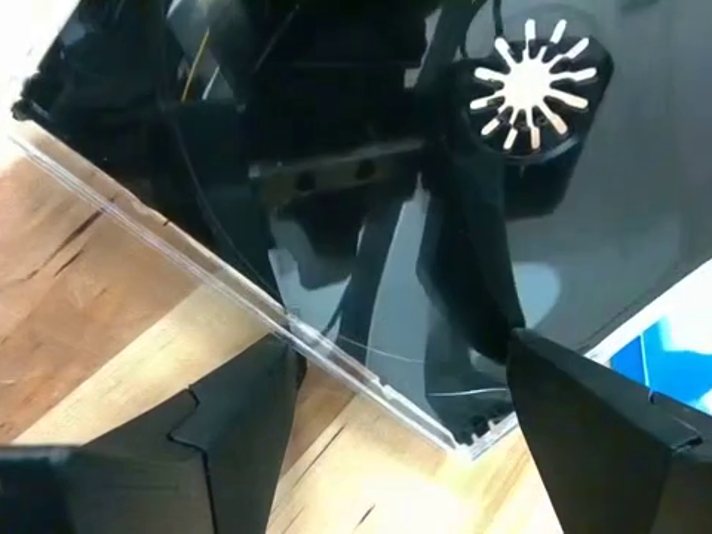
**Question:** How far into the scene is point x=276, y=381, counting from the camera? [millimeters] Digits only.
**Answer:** 87

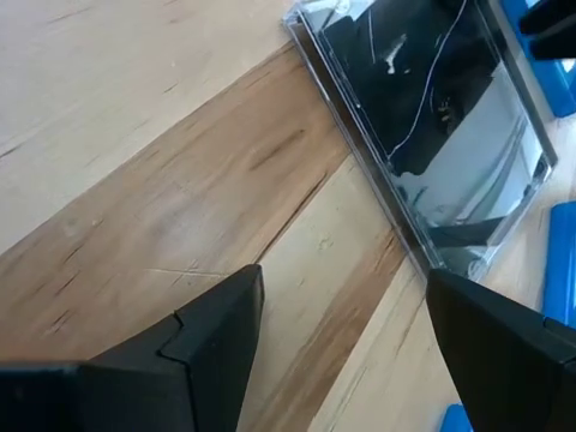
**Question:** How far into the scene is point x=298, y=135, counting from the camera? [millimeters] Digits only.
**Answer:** 135

